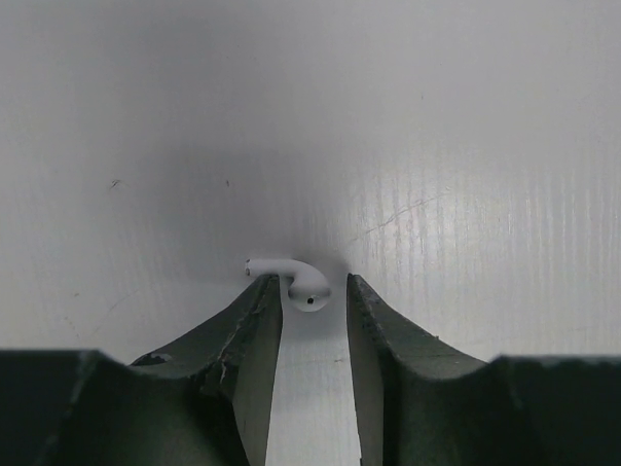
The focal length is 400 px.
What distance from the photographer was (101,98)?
0.137 meters

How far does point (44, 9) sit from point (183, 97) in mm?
52

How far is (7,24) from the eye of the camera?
0.132 m

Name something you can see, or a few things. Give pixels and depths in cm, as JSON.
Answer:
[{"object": "white earbud", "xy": [292, 281], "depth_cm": 15.1}]

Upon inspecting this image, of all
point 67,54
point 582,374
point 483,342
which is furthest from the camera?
point 483,342

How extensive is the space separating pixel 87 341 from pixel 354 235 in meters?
0.108

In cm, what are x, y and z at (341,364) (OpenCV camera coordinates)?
(1.2, 5.2, 15.8)

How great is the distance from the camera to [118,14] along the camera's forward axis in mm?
133

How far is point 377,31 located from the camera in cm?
13.7

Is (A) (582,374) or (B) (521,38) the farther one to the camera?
(B) (521,38)

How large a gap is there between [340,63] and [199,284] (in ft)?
0.308

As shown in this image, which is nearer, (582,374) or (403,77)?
(582,374)

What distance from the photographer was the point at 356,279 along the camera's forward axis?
138 mm

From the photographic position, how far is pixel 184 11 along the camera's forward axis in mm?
134

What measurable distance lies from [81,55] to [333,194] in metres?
0.098

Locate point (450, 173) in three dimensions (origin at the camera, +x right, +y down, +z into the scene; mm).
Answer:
(51, -22, 147)

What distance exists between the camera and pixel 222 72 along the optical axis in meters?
0.138

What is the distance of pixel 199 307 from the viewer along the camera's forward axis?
0.151 metres
